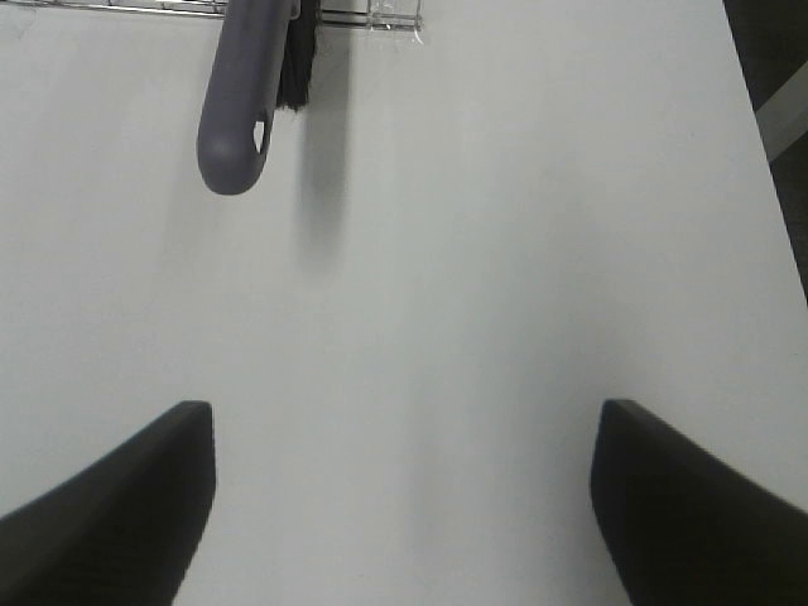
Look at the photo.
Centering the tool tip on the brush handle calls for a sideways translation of 66 mm left.
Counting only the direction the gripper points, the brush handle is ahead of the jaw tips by 195 mm.
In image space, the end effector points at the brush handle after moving up.
